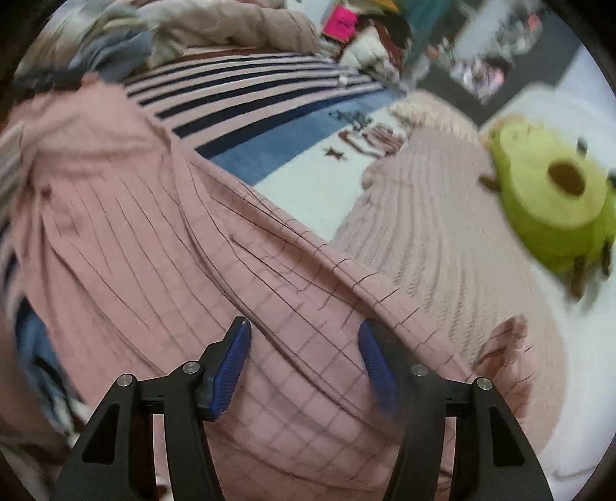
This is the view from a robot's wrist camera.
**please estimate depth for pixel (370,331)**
4.1 inches from the camera.

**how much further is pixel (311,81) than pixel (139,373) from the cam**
16.9 inches.

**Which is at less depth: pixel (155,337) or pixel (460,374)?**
Pretty sure it's pixel (460,374).

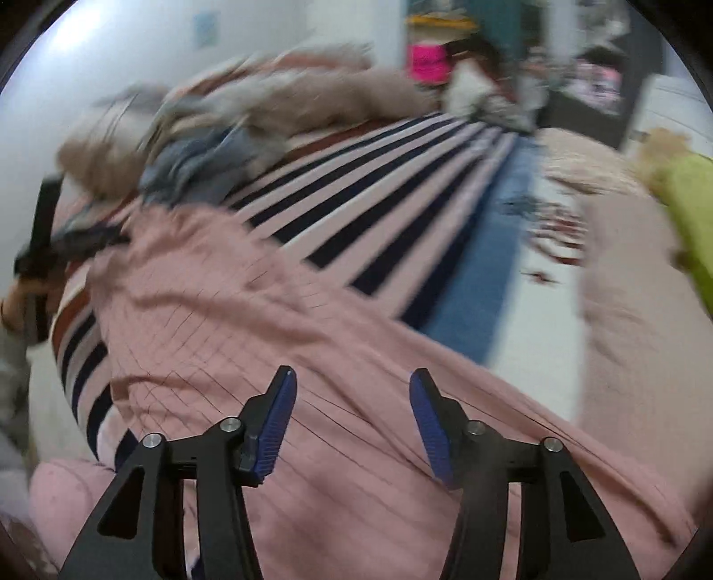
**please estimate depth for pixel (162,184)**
16.3 inches from the camera.

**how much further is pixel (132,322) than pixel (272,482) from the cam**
3.0 inches.

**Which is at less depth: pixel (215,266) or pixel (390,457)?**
Pretty sure it's pixel (390,457).

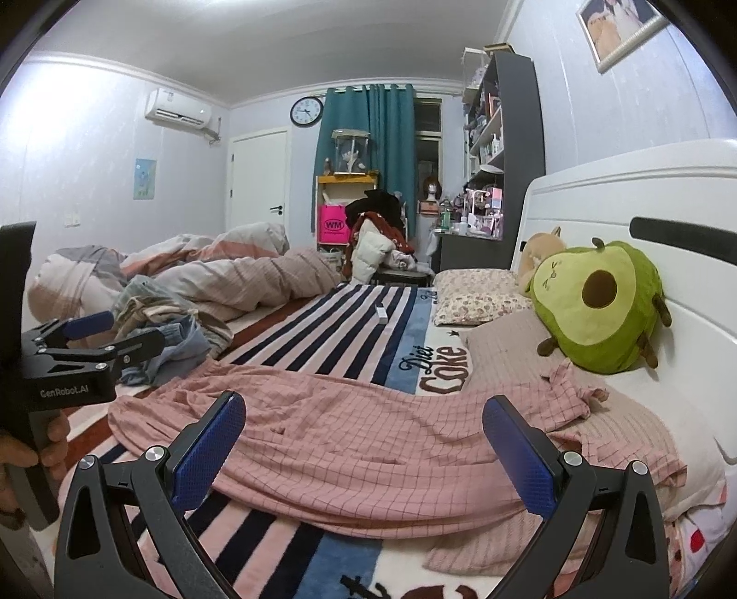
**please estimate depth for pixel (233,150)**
119.5 inches from the camera.

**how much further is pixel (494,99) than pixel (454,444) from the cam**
39.9 inches.

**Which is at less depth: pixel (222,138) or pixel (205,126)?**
Pretty sure it's pixel (205,126).

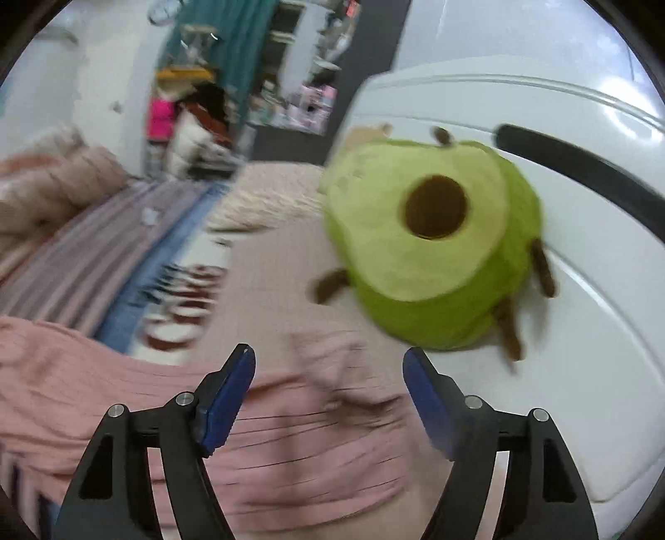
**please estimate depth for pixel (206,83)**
50.9 inches from the camera.

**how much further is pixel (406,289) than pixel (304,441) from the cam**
4.0 inches.

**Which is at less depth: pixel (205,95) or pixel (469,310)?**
Pretty sure it's pixel (469,310).

